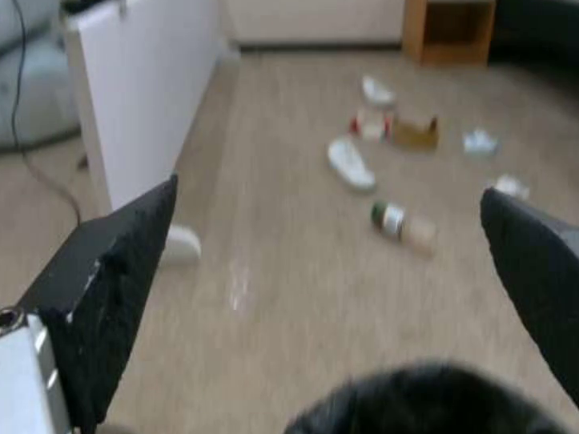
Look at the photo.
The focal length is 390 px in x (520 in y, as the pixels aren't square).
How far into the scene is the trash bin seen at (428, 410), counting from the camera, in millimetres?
325
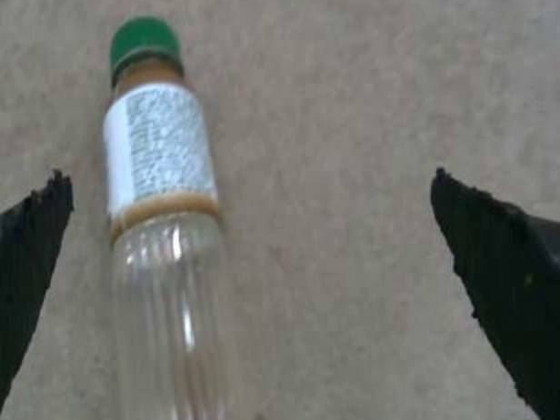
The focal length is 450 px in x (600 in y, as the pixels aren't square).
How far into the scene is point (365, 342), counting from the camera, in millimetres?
216
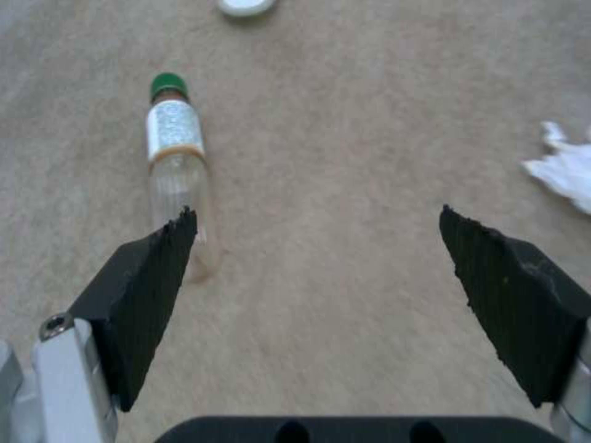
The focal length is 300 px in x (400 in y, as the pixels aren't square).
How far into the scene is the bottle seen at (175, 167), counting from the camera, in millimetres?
282
